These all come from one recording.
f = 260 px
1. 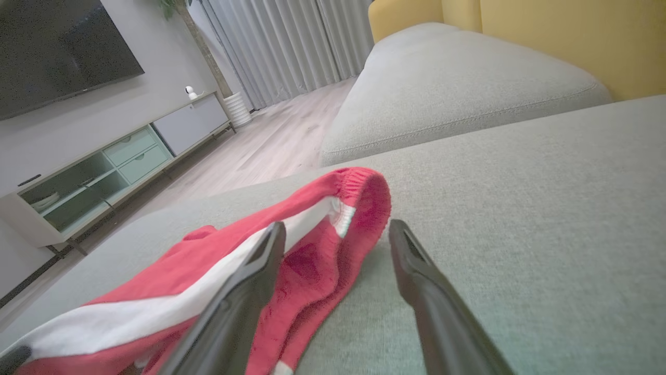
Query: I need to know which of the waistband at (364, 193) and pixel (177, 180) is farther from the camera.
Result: Pixel (177, 180)
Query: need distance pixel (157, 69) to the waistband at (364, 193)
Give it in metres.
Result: 3.14 metres
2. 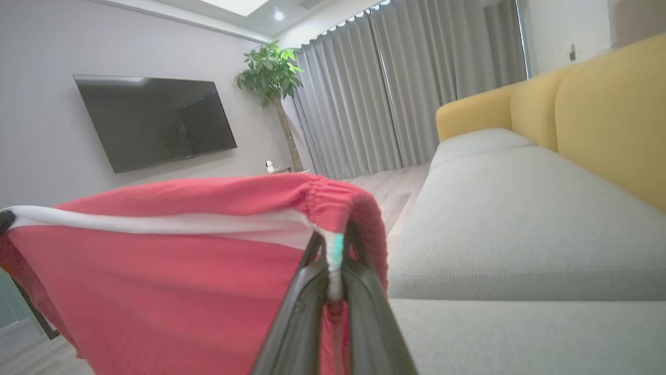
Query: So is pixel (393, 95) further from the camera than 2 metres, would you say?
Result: Yes
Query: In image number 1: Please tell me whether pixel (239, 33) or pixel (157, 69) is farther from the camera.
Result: Pixel (239, 33)
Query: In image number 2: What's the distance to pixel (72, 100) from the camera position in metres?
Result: 1.64 metres
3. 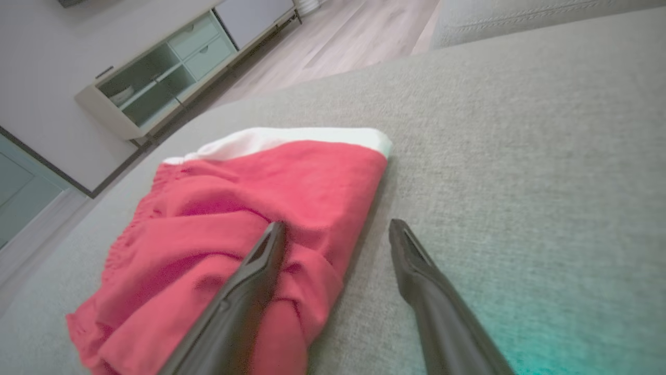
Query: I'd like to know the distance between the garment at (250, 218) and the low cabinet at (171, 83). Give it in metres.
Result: 2.06 metres
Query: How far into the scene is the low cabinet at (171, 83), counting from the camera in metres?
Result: 1.68 metres
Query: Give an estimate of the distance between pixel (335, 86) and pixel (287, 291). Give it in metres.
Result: 0.23 metres
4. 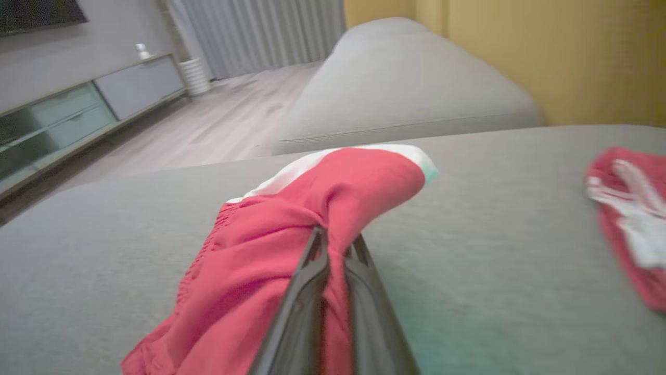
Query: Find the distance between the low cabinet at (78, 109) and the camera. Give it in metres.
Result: 1.64 metres
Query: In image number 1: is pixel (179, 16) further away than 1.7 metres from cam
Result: Yes
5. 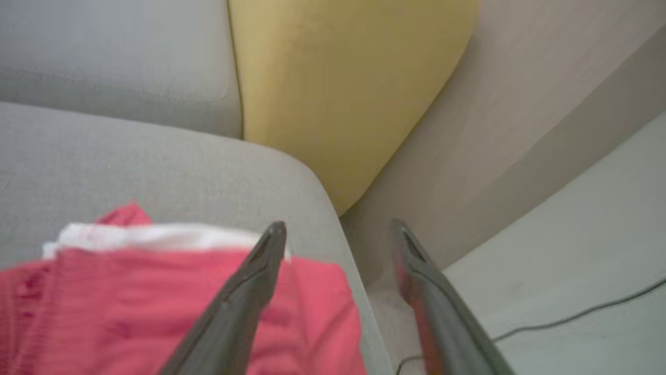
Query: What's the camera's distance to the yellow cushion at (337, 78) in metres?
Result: 0.37 metres
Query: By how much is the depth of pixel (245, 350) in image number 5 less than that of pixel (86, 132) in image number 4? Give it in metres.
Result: 1.62 metres
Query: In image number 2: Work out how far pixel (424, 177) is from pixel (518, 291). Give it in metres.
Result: 2.38 metres
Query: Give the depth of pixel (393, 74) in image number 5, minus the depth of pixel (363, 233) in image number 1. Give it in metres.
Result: 0.22 metres
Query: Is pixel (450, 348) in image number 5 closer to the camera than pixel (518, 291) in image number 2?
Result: Yes
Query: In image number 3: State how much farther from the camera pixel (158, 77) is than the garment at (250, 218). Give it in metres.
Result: 1.49 metres
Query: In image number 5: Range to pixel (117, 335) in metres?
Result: 0.14 metres
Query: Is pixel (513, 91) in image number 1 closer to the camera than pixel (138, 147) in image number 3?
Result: Yes
